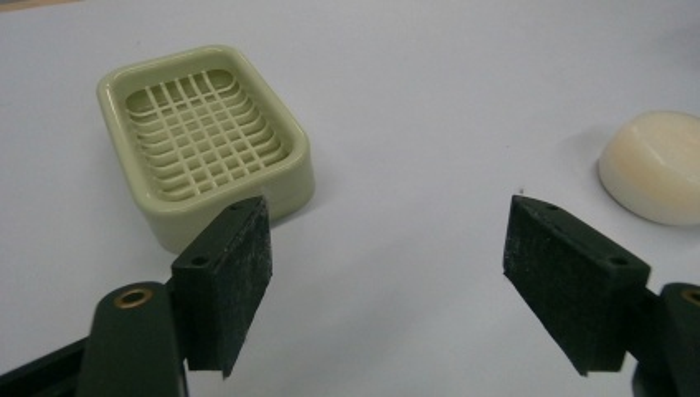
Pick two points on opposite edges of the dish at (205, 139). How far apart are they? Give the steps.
Real size ≈ 8.4 cm
Opposite edges: (123, 168), (289, 114)
Size in pixels = √((289 − 123)² + (168 − 114)²) = 175 px
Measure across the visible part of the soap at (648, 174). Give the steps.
Real size ≈ 6.2 cm
Opposite edges: (648, 113), (648, 219)
Size in pixels = 219 − 113 = 106 px
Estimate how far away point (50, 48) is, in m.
0.273
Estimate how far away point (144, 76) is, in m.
0.214
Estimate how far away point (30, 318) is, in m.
0.153
